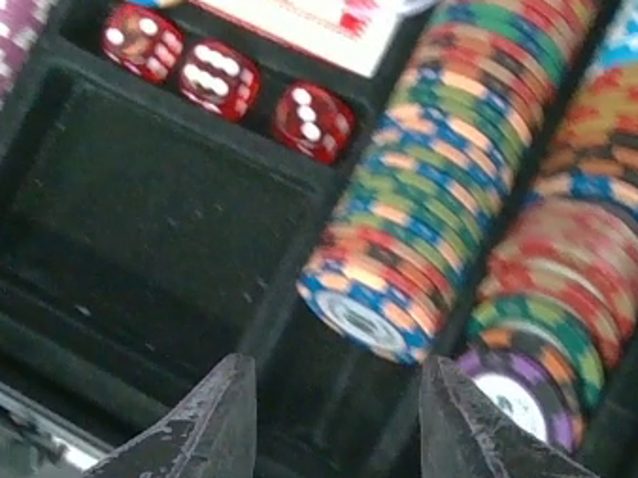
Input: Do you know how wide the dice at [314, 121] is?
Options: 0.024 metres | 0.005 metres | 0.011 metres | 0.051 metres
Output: 0.024 metres
